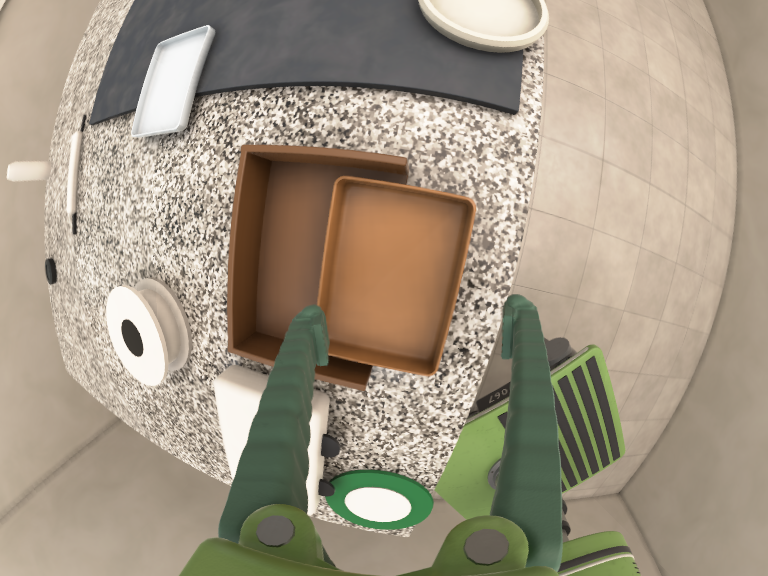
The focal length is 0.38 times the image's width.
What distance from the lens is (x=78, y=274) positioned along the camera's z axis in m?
0.384

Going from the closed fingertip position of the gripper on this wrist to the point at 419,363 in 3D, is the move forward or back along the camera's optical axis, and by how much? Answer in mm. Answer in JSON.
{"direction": "forward", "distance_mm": 71}

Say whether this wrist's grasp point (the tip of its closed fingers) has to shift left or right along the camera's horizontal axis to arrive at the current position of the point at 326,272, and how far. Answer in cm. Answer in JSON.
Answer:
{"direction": "left", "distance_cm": 8.0}

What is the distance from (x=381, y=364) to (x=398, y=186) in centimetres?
17.3

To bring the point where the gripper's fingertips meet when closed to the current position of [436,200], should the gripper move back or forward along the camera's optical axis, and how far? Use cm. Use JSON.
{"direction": "forward", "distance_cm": 4.0}

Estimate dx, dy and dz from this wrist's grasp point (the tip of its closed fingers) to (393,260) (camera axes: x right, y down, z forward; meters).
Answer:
(-0.015, -0.056, 0.059)

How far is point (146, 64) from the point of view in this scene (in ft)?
0.833

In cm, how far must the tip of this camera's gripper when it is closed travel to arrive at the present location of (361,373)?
9.8

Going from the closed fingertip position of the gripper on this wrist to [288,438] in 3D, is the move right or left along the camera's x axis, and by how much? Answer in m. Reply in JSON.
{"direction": "left", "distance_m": 0.057}

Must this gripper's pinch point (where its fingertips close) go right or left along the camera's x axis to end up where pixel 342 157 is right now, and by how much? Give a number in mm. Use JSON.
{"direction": "left", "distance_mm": 59}

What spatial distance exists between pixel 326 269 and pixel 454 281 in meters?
0.125

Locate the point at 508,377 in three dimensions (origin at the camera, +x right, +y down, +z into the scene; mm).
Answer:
(538, 387, 1134)

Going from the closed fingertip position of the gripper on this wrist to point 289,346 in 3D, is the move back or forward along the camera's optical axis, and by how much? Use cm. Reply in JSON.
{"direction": "back", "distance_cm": 6.5}

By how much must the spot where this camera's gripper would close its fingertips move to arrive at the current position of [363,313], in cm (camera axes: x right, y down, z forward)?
(-4.6, -0.2, 7.6)

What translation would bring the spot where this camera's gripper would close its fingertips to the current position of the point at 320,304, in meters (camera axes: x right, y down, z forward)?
(-0.087, -0.013, 0.050)

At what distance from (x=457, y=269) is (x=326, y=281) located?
12.9 centimetres

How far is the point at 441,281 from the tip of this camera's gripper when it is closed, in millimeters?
76

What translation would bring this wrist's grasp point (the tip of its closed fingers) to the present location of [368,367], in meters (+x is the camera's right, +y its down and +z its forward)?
(-0.041, 0.058, 0.076)

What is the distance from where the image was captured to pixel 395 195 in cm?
27.5

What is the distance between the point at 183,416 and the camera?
1.344 feet
